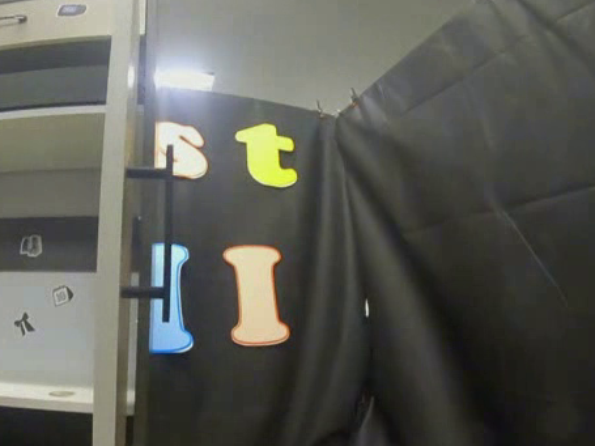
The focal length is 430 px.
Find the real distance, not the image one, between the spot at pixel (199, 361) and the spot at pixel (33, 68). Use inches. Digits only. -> 34.7
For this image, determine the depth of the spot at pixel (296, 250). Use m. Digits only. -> 1.239
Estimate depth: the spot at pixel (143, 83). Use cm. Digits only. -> 54.5
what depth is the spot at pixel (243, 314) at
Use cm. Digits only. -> 109.5
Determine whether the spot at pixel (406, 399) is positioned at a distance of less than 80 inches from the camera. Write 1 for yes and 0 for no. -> 1
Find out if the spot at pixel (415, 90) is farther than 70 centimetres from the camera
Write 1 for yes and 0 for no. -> 1
